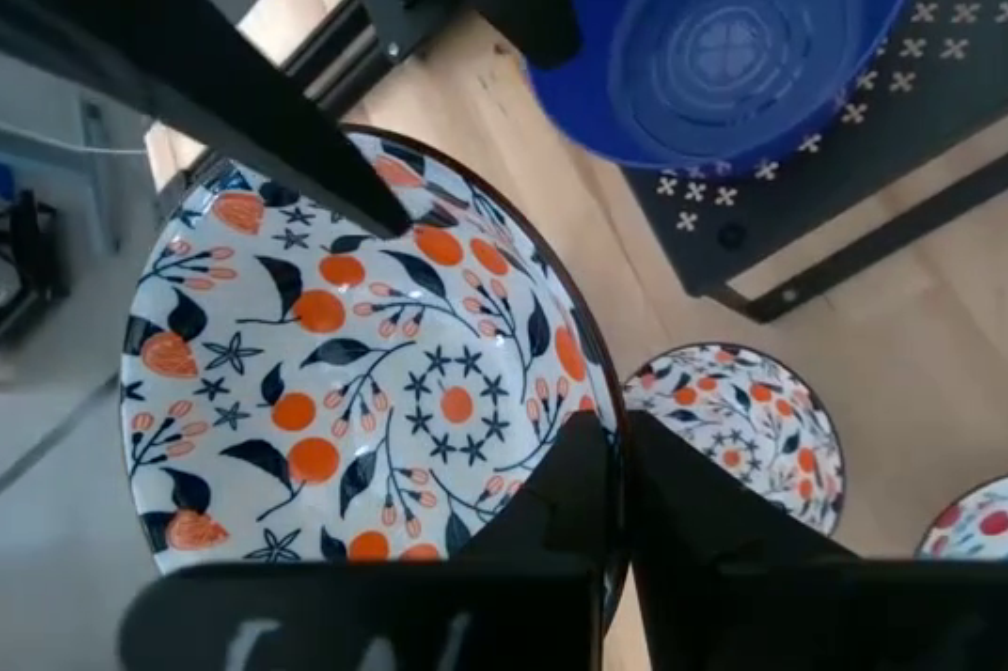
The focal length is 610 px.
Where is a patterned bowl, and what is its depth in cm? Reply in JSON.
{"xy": [730, 399], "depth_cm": 32.6}
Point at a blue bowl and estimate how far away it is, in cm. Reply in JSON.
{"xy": [704, 79], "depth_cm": 22.1}
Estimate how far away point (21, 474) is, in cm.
252.8
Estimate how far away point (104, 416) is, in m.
2.275
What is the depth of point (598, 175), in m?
0.396
